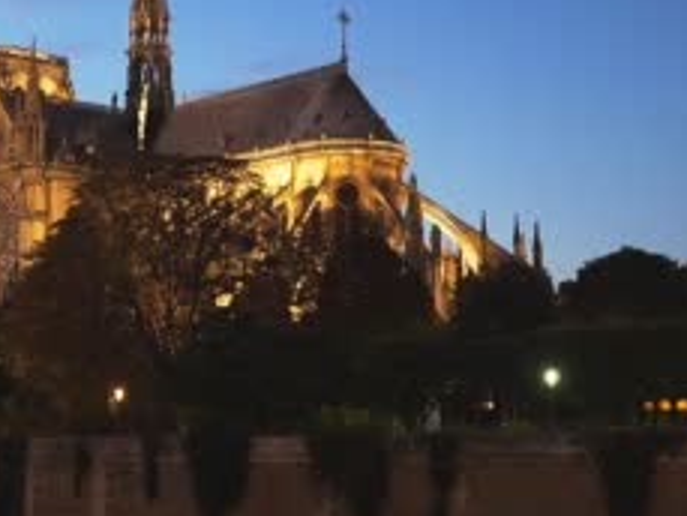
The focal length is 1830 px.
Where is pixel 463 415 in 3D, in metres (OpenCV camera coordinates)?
(3.47, 4.55, 52.76)

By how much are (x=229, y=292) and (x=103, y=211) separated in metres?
4.40

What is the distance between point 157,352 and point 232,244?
4.64m

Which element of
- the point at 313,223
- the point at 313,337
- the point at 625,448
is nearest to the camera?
the point at 625,448

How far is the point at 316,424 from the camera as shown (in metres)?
40.1

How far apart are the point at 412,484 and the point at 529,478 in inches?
119

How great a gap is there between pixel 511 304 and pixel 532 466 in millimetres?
38939

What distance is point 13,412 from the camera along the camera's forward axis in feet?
179

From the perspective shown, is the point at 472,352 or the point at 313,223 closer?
the point at 472,352

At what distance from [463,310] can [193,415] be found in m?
31.9

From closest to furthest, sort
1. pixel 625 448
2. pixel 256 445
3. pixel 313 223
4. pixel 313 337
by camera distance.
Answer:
pixel 625 448
pixel 256 445
pixel 313 337
pixel 313 223

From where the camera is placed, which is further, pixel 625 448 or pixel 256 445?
pixel 256 445

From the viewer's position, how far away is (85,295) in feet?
170

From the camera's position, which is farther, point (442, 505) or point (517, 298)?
point (517, 298)

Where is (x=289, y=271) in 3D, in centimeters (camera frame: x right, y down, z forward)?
(-168, 42, 5716)

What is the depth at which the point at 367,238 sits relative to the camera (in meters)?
72.8

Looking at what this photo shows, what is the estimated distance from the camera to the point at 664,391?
145ft

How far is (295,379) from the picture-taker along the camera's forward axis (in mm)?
46848

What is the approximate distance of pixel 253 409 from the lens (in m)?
46.1

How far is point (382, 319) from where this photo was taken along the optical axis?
210ft

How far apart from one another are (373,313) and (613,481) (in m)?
31.4

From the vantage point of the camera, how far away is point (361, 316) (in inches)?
2416

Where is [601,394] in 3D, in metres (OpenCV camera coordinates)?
(6.39, 3.38, 45.17)
